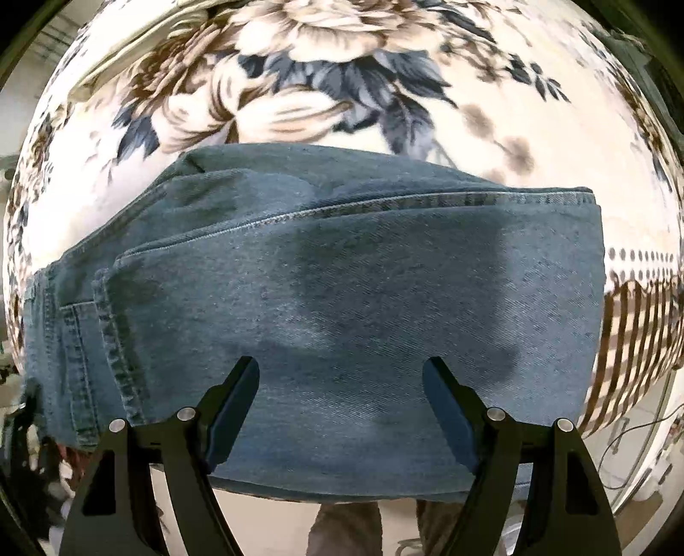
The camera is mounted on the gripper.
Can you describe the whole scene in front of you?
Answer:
A folded pair of blue denim trousers lies on a cream fabric printed with brown and blue-grey flowers, with a brown checked section on the right. My two dark gripper fingers reach in from the bottom of the view. Below the fabric's edge, a person's lower legs can be seen near the floor.
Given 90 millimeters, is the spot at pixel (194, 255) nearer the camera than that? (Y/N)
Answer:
N.
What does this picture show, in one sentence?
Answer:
It shows a gripper's dark fingers over a folded blue denim garment lying on a flower-printed fabric.
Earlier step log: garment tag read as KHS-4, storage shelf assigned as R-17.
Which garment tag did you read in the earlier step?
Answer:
KHS-4
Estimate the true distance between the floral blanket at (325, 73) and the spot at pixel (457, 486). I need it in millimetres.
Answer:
344 millimeters.
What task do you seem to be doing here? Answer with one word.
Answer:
Folding
